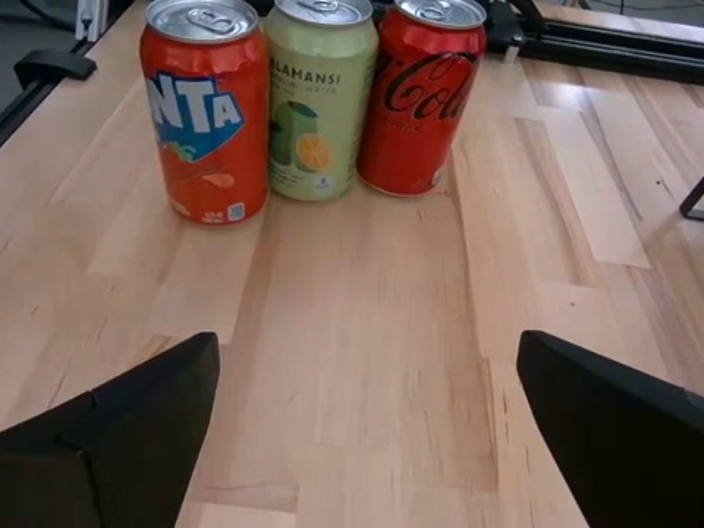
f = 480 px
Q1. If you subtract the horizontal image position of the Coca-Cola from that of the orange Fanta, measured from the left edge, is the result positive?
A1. no

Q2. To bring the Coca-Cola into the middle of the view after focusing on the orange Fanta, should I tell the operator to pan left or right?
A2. right

